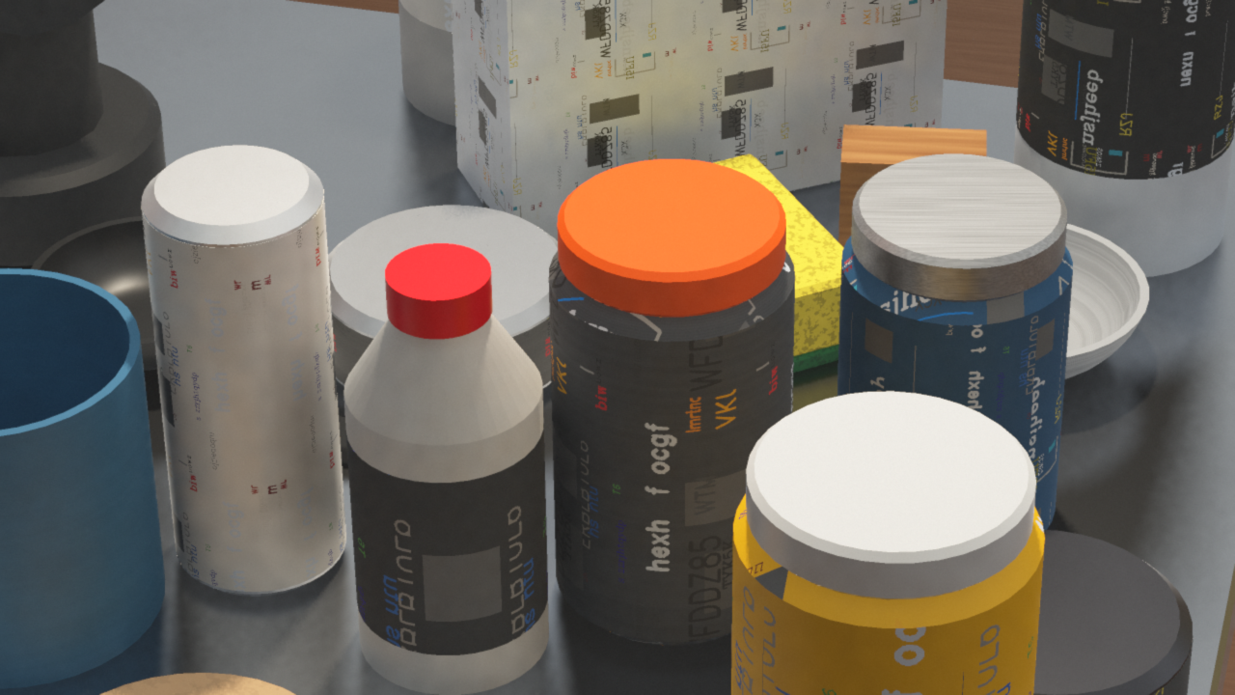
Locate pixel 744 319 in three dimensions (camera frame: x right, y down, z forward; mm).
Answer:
(36, -8, 990)

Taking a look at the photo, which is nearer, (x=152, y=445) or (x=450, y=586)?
(x=450, y=586)

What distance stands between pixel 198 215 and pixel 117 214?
0.237 meters

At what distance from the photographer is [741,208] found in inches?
39.56

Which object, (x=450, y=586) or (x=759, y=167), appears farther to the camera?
(x=759, y=167)

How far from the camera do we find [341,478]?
107.4cm

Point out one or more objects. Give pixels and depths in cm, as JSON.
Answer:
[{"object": "jar", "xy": [962, 296], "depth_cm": 102.2}]

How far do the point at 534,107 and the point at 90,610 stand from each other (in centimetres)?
26.9

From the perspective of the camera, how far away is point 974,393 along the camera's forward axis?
1.038 metres

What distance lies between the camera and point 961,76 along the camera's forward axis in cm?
281.1

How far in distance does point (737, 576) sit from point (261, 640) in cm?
20.6

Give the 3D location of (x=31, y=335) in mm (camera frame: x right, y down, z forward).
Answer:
(-179, -4, 1071)

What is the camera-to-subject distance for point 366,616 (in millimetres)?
1036

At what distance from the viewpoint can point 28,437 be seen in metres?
0.992

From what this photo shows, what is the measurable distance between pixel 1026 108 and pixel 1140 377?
108mm

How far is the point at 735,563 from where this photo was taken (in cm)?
90.7

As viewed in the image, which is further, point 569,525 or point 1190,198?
point 1190,198

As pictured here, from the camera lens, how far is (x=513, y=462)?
0.997 meters
